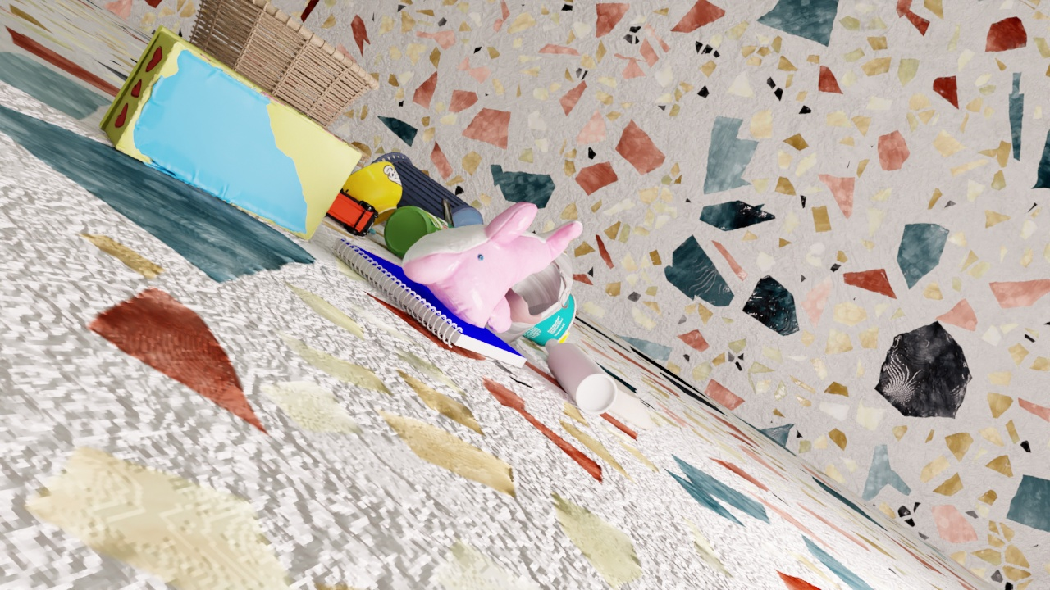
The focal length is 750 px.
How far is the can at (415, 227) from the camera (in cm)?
123.9
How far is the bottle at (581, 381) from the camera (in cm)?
98.0
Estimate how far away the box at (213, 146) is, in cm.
77.1
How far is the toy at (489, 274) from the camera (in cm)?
87.8
